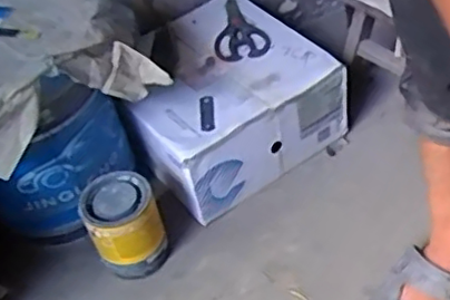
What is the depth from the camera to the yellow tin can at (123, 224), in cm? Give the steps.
Opposite edges: (106, 174), (143, 277)
True size across the view ~ 16.9 cm
Apparent size = sqrt((143 - 106)**2 + (277 - 174)**2) = 109 px
Focal length ~ 680 px
Distance = focal length * true size / apparent size = 680 * 16.9 / 109 = 105.4 cm
